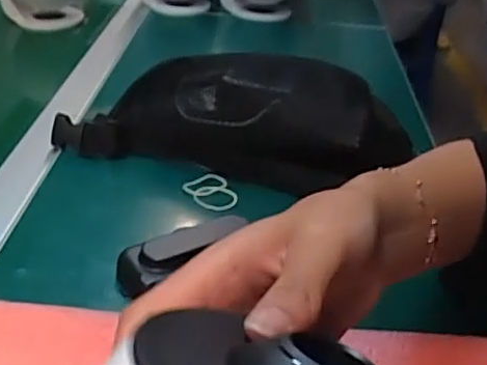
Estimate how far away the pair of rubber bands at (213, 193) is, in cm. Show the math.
Endpoints: (184, 193), (236, 193)
Actual span ≈ 4.3 cm
Apparent span = 236 − 184 = 52 px
Focal length ≈ 650 px
Depth = focal length × actual span ÷ apparent span = 650 × 4.3 ÷ 52 = 53.8 cm
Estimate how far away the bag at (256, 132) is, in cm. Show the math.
Endpoints: (53, 128), (414, 153)
Actual span ≈ 32.0 cm
Apparent span = √((414 − 53)² + (153 − 128)²) = 362 px
Depth = focal length × actual span ÷ apparent span = 650 × 32.0 ÷ 362 = 57.5 cm
